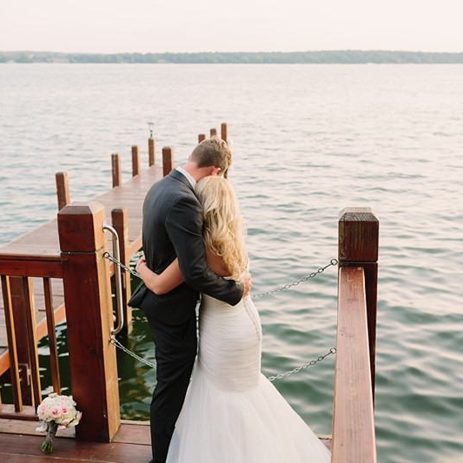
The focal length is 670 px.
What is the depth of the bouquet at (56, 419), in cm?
388.3
